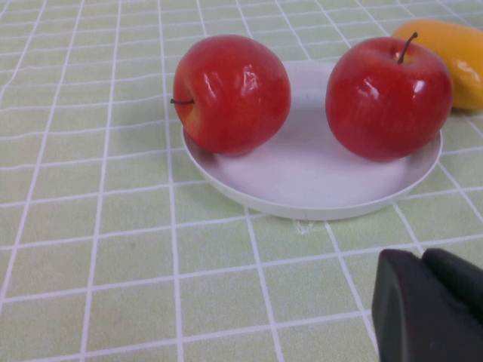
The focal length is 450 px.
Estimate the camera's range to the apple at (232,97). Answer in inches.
Maybe 11.1 in.
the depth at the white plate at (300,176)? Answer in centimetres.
About 31.8 cm from the camera.
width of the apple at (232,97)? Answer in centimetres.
Close to 7.9 cm.
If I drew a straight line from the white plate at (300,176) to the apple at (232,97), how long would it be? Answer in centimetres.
About 7.7 cm, straight-line.
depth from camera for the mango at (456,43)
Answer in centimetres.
The depth is 36.3 cm.
